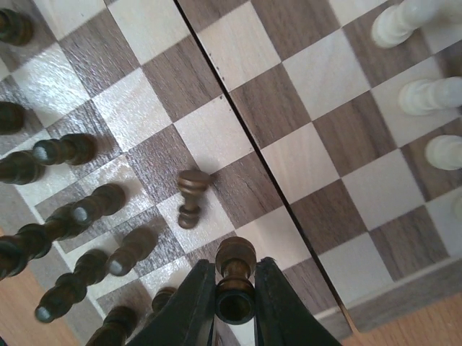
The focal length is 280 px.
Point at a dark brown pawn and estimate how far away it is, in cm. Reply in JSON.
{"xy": [193, 182], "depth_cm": 13.0}
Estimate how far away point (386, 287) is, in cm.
14.3
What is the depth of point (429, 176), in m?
0.133
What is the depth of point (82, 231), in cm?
14.7
